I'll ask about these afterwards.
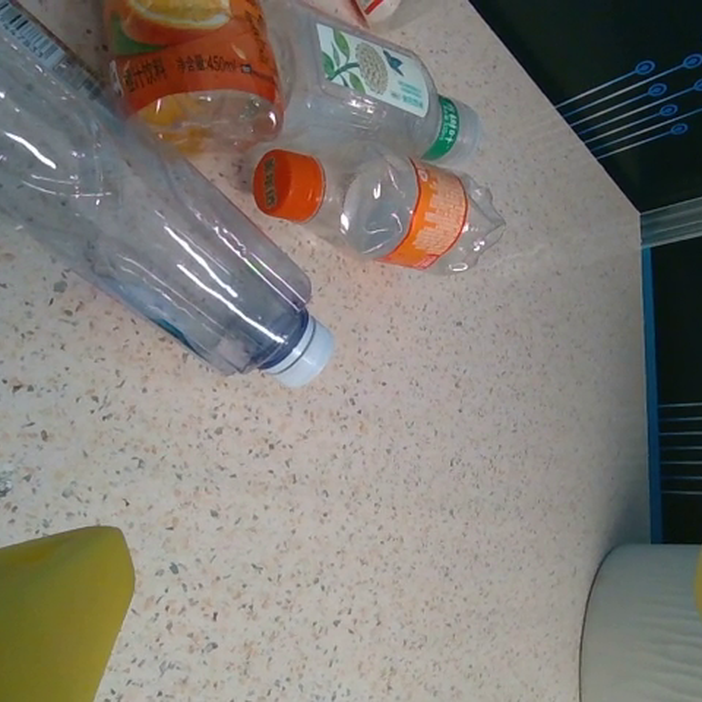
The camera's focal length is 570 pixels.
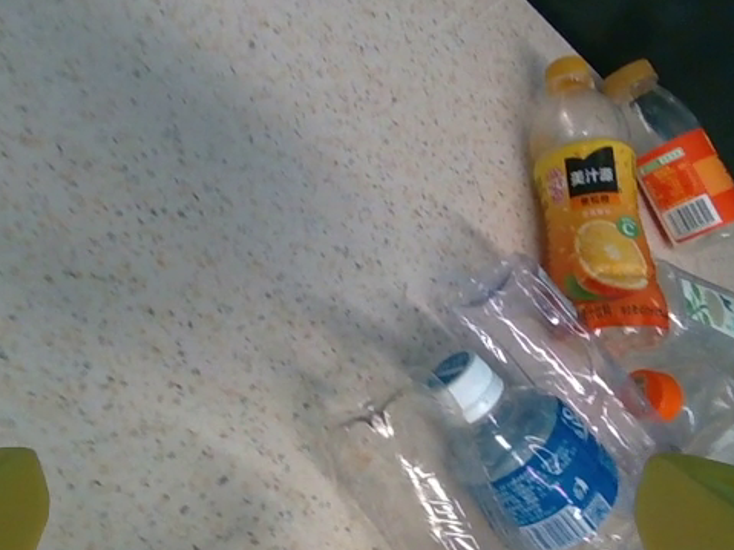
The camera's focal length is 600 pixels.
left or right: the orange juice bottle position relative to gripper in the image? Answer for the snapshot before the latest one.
left

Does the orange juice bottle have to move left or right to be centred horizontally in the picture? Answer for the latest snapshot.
left

